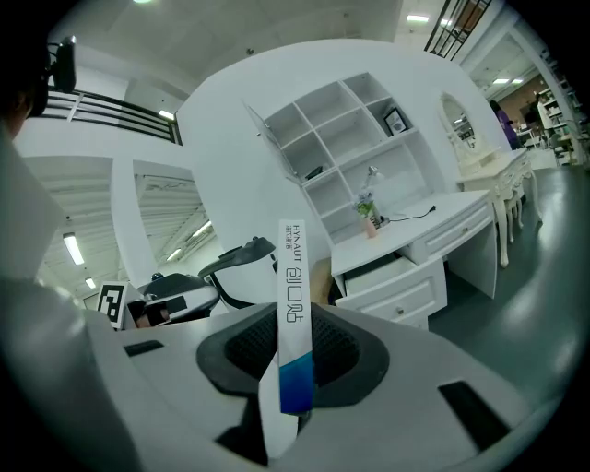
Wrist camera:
Point (309, 245) nearer to the lens than point (199, 187)? Write 1 for yes and 0 for no.
1

What's the distance from my viewpoint to point (403, 293)? [cm]
36cm

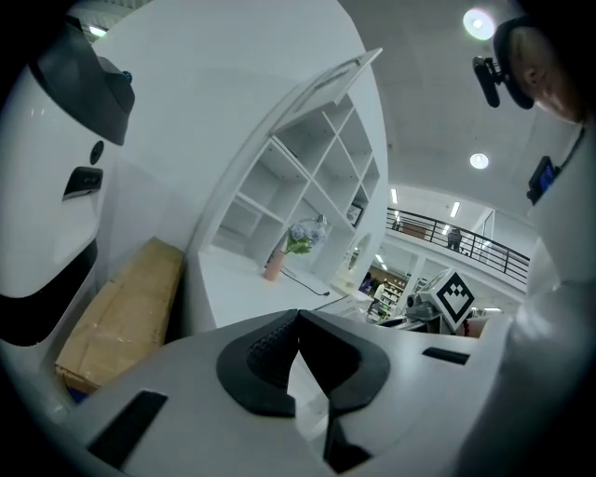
Point (386, 190) nearer to the lens than point (185, 301)? Write 1 for yes and 0 for no.
0

What's the distance from my viewpoint to point (242, 192)? [cm]
68cm

